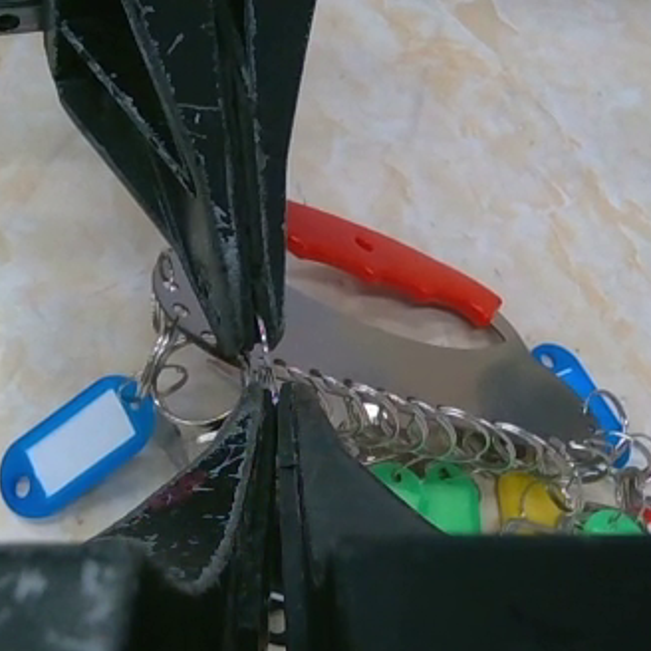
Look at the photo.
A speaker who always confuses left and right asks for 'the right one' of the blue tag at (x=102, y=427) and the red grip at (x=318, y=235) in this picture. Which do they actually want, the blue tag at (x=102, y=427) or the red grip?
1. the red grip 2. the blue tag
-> 2
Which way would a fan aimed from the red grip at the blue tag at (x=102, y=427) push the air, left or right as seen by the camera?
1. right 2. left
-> 2
